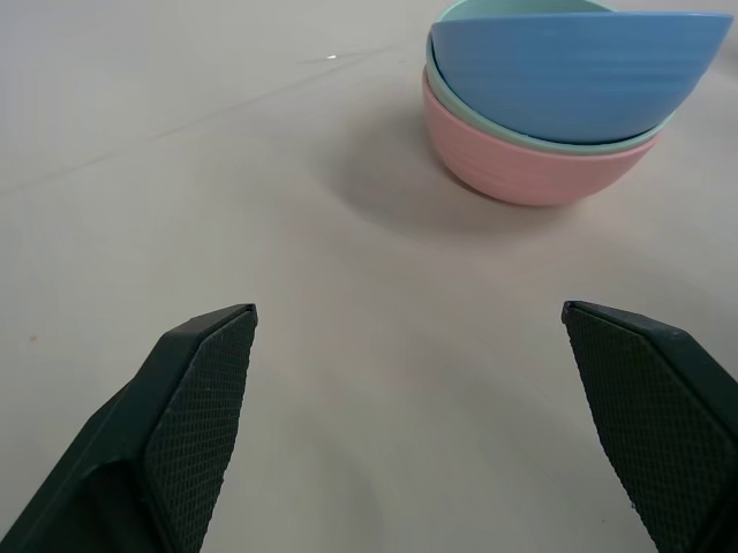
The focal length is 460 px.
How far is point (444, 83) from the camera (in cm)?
22.3
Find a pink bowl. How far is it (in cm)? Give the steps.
Location: (513, 173)
Opposite edges: (428, 126), (618, 178)
Size in the image = sqrt((618 - 428)**2 + (178 - 126)**2) = 197 px
Real size ~ 10.1 cm
Distance = focal length * real size / size in the image = 460 * 10.1 / 197 = 23.6 cm
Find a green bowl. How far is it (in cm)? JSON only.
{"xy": [452, 103], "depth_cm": 22.1}
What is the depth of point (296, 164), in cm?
28.3
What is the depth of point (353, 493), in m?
0.160
